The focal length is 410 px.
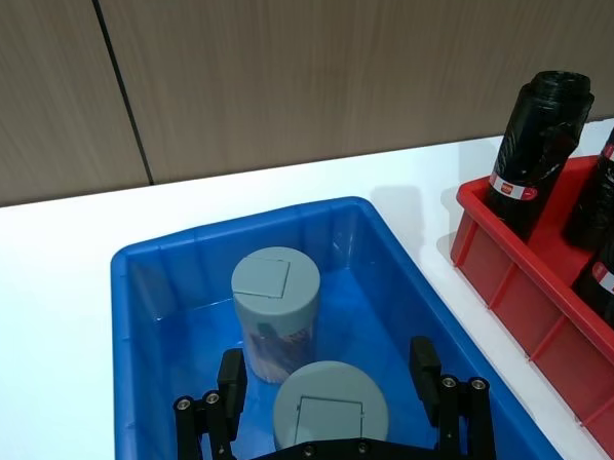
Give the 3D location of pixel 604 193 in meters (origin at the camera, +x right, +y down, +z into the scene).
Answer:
(0.241, -0.030, 0.322)

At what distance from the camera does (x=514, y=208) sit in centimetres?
28.0

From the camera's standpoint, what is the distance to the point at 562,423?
0.839 feet

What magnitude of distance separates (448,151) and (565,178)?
0.164 metres

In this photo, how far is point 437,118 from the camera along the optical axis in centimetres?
47.4

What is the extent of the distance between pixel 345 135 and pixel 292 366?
0.938 ft

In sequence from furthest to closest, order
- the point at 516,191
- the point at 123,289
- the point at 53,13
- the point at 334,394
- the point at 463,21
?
the point at 463,21
the point at 53,13
the point at 516,191
the point at 123,289
the point at 334,394

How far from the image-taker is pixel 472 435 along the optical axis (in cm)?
14.2

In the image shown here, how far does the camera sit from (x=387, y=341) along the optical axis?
288 millimetres

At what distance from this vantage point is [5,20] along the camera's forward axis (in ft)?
0.978

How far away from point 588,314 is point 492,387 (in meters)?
0.082

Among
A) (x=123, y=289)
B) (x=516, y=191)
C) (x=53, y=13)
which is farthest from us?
(x=53, y=13)

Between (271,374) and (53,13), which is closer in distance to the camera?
(271,374)

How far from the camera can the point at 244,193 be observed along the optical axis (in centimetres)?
41.7

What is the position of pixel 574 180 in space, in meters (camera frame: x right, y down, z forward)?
(0.230, -0.043, 0.343)

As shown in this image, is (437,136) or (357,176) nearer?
(357,176)

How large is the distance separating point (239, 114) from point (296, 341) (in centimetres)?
25.5

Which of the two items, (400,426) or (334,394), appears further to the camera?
(400,426)

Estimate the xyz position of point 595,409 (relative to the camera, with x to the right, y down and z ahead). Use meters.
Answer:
(0.172, 0.107, 0.240)

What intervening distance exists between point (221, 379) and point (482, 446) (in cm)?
10.1

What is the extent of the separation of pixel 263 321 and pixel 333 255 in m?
0.123

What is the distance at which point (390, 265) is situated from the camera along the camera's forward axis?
0.862ft

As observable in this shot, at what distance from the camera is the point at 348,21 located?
37.0 cm
